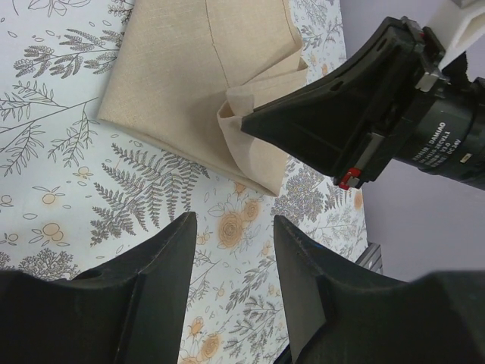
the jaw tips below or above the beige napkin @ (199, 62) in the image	below
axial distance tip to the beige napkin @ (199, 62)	22 centimeters
